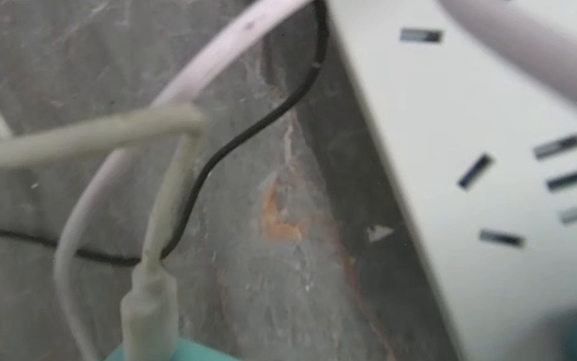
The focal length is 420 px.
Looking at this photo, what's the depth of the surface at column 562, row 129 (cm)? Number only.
9.5
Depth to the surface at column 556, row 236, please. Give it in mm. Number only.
99
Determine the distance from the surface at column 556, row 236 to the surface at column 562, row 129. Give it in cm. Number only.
2.0
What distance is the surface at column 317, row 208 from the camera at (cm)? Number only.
13.4
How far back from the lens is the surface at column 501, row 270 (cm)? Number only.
10.1
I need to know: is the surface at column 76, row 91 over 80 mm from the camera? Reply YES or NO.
YES
